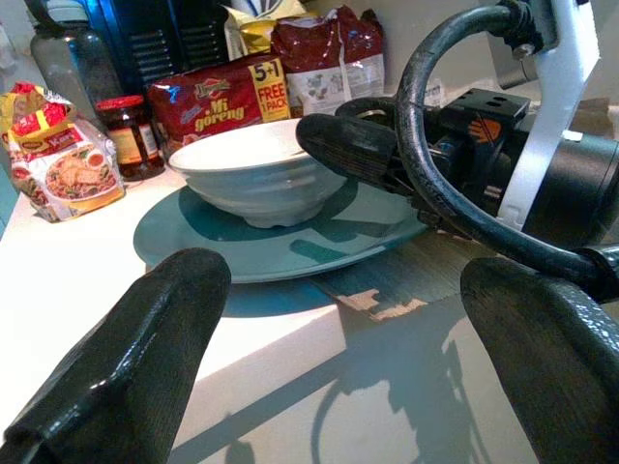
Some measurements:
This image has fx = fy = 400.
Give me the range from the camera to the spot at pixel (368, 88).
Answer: Depth: 594 millimetres.
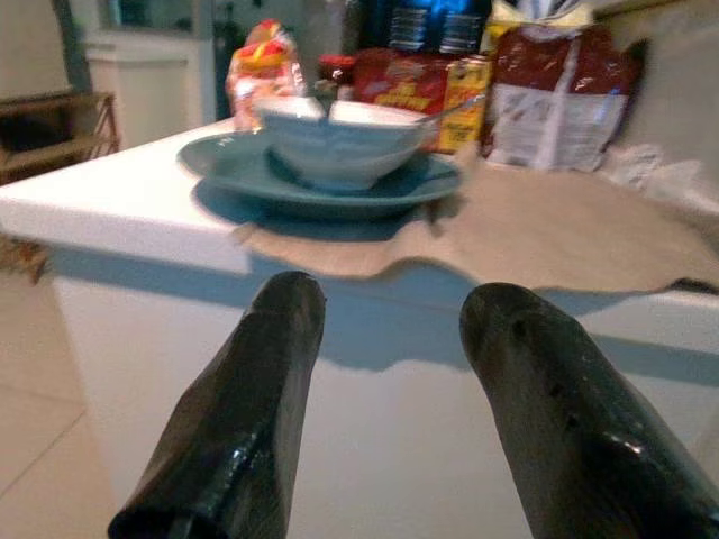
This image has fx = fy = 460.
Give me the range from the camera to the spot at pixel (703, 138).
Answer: Depth: 398 millimetres.
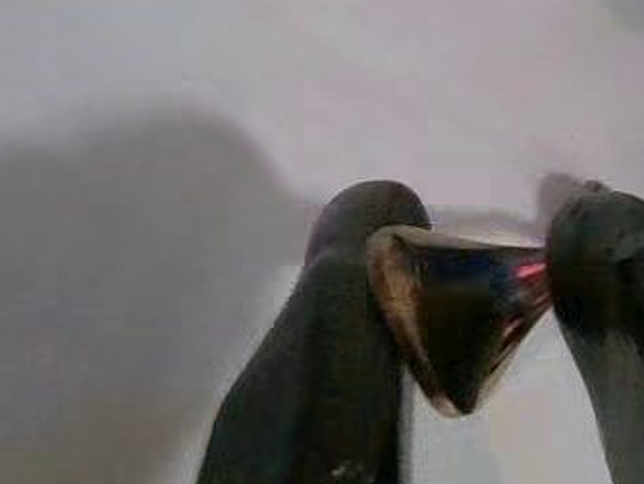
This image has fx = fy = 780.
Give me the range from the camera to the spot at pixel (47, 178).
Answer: Depth: 101 millimetres.
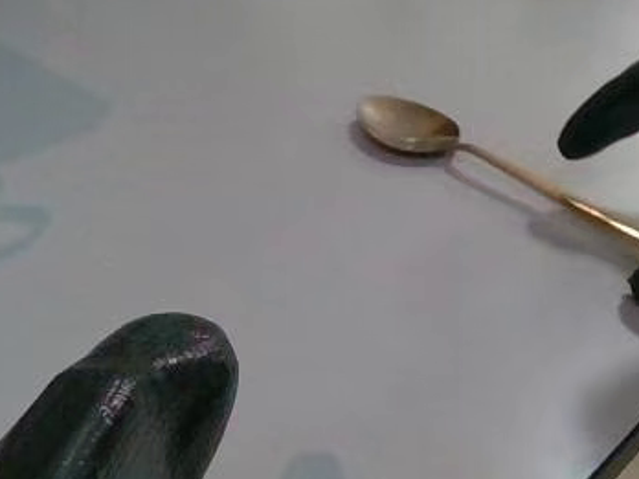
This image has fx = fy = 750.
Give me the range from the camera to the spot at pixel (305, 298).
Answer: Depth: 265 millimetres.
